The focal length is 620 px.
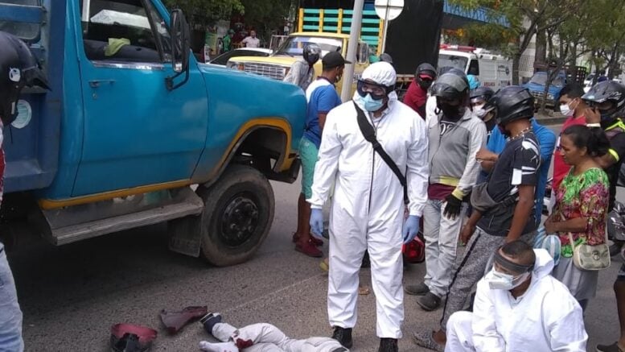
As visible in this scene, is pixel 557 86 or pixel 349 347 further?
pixel 557 86

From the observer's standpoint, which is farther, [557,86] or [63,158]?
[557,86]

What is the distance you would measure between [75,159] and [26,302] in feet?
4.01

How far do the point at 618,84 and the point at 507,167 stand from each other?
1.49 meters

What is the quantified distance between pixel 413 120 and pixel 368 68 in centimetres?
42

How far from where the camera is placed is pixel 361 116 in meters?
3.73

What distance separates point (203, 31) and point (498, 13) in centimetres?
939

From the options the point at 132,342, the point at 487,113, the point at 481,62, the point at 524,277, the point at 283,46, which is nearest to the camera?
the point at 524,277

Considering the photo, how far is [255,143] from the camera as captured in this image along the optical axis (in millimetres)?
5625

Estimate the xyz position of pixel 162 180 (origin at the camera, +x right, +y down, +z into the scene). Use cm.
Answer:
(-107, 3, 446)

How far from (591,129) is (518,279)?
46.8 inches

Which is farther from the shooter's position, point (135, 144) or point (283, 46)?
point (283, 46)

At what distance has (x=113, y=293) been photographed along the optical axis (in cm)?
451

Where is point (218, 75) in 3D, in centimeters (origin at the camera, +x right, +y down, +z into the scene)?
(-70, -75, 464)

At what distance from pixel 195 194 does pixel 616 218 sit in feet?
12.4

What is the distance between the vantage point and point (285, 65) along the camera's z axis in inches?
476

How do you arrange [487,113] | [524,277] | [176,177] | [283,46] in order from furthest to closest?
[283,46]
[487,113]
[176,177]
[524,277]

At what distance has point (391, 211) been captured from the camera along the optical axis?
146 inches

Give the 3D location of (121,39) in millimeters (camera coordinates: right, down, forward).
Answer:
(-1249, -887, 4066)

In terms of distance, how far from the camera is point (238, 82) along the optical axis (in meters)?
4.79

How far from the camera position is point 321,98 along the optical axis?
5.39 metres

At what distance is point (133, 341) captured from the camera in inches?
142

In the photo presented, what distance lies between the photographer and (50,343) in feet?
12.2
